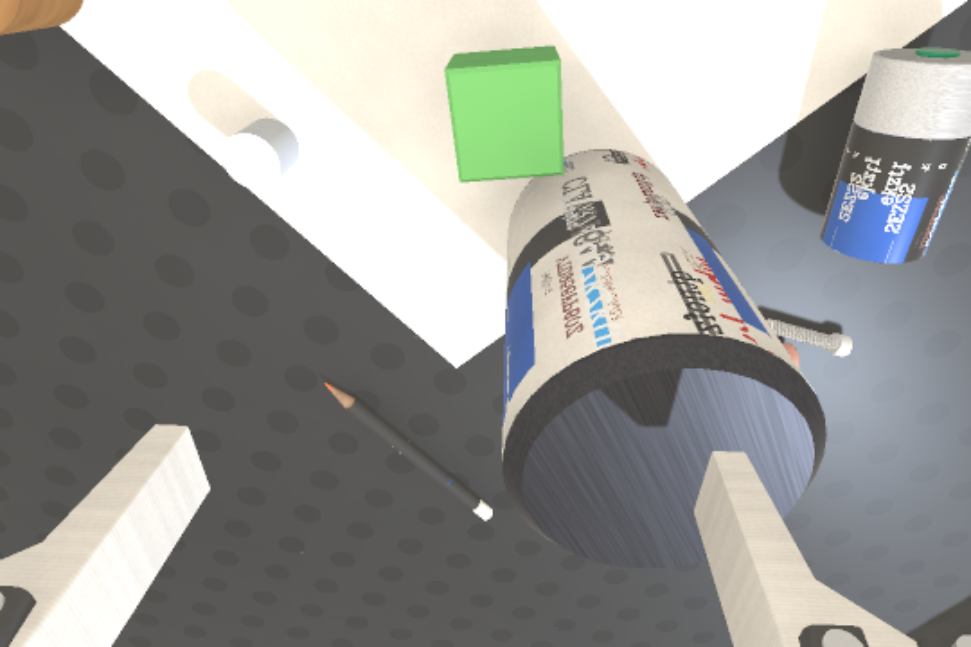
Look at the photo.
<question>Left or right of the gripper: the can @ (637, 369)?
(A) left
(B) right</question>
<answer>(B) right</answer>
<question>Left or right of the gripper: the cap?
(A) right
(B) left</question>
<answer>(B) left</answer>
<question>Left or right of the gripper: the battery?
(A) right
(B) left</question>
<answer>(A) right</answer>
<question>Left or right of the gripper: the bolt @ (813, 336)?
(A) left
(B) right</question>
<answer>(B) right</answer>
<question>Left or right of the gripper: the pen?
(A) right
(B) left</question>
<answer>(B) left</answer>
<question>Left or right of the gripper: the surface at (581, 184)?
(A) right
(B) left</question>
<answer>(A) right</answer>
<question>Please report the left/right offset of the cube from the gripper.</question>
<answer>0.6 centimetres to the right</answer>
